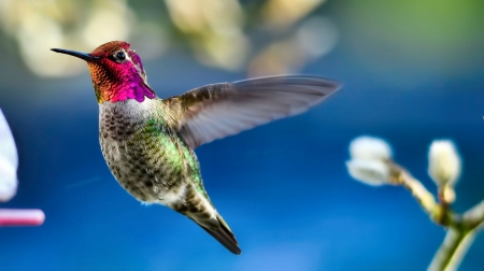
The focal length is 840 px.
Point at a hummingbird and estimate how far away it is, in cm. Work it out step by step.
Location: (181, 127)
Opposite edges: (99, 129), (338, 88)
Span in the image = √((338 - 99)² + (129 - 88)²) = 242 px
Actual span ≈ 8.8 cm
Depth = focal length × actual span / span in the image = 840 × 8.8 / 242 = 30.5 cm
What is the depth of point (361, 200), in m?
0.350
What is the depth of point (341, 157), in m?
0.350
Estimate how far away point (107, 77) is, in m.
0.303
